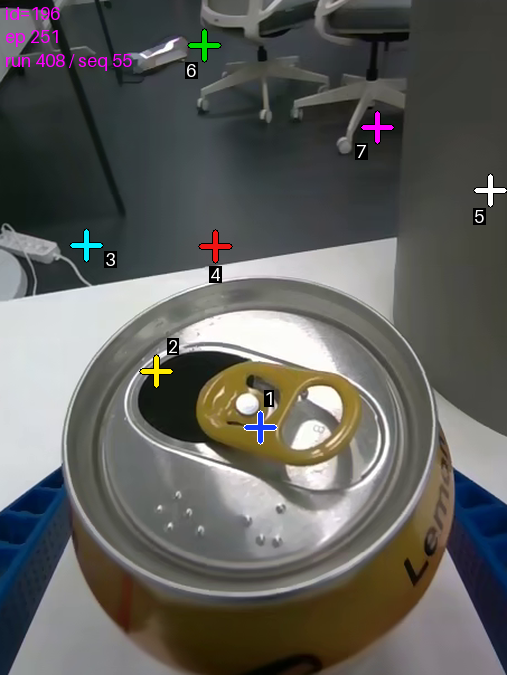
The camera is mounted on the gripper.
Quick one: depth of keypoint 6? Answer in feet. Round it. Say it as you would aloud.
ten feet
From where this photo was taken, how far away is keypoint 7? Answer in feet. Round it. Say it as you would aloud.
six feet
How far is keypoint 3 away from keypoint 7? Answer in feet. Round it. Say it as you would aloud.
four feet
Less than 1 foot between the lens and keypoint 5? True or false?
true
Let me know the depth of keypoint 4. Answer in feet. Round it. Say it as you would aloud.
five feet
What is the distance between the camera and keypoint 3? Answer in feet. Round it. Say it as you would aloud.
five feet
